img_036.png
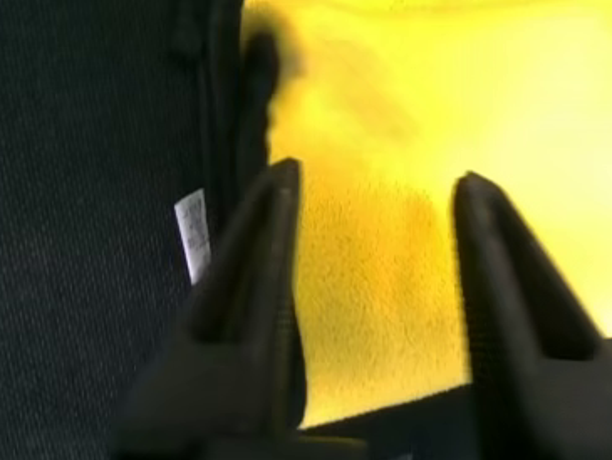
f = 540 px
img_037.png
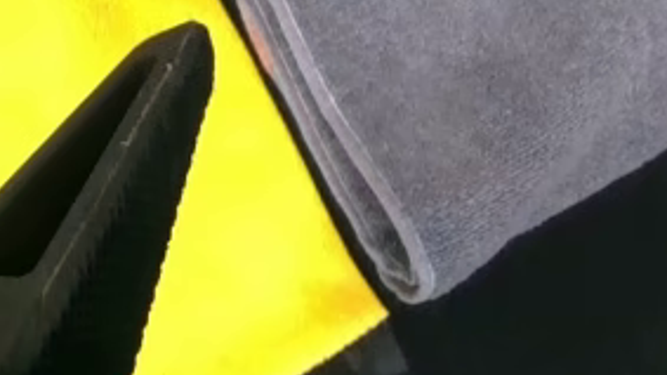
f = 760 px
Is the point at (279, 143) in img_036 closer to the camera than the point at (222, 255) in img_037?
yes
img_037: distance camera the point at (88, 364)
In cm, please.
approx. 8.7cm
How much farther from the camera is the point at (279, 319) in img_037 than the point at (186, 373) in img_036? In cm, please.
18.7cm
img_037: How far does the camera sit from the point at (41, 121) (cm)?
approx. 25.0cm
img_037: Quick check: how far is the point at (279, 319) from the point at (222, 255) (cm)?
approx. 3.0cm
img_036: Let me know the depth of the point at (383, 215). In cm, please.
approx. 16.7cm
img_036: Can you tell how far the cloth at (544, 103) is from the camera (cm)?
approx. 18.3cm
